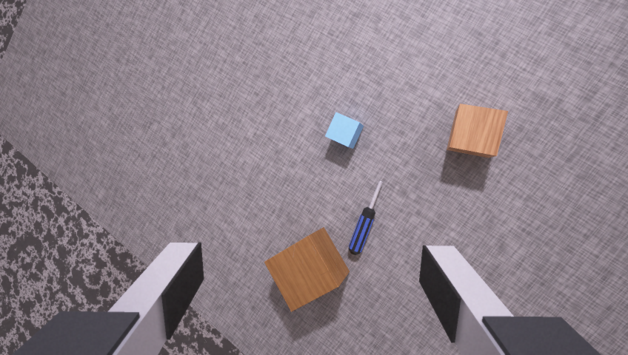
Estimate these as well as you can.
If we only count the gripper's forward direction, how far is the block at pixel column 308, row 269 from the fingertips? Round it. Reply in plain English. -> Depth-wise, along the approach, the block at pixel column 308, row 269 lies in front of the fingers by 18 centimeters.
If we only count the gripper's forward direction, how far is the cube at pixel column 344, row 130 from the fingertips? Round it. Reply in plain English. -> Depth-wise, along the approach, the cube at pixel column 344, row 130 lies in front of the fingers by 23 centimeters.
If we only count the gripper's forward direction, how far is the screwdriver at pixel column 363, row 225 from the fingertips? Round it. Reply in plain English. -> Depth-wise, along the approach, the screwdriver at pixel column 363, row 225 lies in front of the fingers by 21 centimeters.
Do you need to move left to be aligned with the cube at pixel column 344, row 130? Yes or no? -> No
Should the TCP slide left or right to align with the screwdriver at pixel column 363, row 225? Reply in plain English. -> Aligning the TCP with the screwdriver at pixel column 363, row 225 requires a shift to the right.
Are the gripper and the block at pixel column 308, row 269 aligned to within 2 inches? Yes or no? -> No
